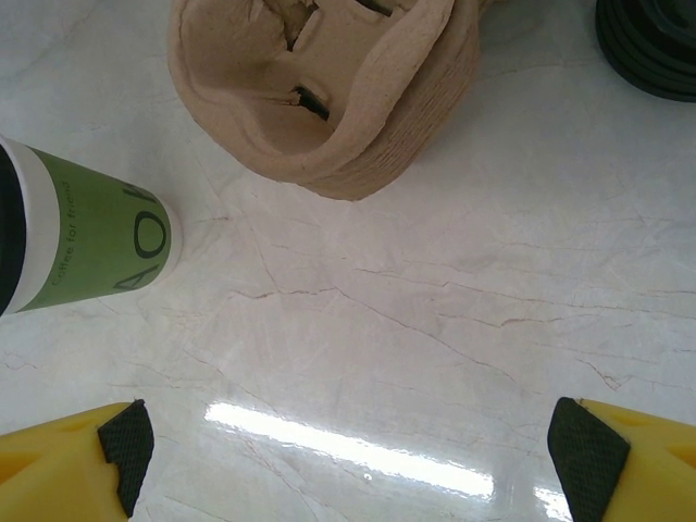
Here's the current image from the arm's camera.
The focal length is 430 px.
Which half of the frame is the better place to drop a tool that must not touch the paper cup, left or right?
right
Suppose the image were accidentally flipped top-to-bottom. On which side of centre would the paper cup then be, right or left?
left
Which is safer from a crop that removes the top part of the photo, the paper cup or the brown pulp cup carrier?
the paper cup
